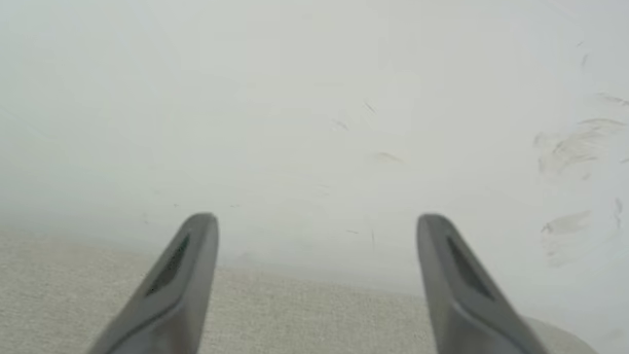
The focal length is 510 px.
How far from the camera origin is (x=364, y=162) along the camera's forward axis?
1.786 ft

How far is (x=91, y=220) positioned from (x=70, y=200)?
3.4cm

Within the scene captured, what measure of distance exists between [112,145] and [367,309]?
34.0cm

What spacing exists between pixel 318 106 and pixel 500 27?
0.189m

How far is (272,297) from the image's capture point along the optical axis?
41.0 centimetres

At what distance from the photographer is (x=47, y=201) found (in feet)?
1.961

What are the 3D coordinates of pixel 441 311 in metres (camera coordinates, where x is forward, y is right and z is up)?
(0.089, 0.023, -0.024)

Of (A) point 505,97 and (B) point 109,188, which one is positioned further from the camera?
(B) point 109,188

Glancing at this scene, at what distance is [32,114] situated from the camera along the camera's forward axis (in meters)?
0.556

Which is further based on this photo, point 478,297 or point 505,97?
point 505,97

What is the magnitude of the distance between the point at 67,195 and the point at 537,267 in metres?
0.556

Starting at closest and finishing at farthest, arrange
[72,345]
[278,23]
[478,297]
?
[478,297] < [72,345] < [278,23]

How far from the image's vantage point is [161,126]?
548 mm

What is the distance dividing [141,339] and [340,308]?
0.347 m

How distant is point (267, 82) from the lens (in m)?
0.520

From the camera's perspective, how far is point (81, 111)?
54.9cm

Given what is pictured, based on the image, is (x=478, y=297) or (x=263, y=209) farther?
(x=263, y=209)

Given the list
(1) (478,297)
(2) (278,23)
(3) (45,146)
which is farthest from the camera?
(3) (45,146)

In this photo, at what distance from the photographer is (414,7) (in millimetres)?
479

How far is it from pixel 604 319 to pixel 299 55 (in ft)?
1.570

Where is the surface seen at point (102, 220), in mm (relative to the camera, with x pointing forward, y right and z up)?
(602, -255, -53)

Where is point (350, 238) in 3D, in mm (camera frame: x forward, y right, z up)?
(583, 43, -71)

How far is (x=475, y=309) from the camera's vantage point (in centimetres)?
8.1
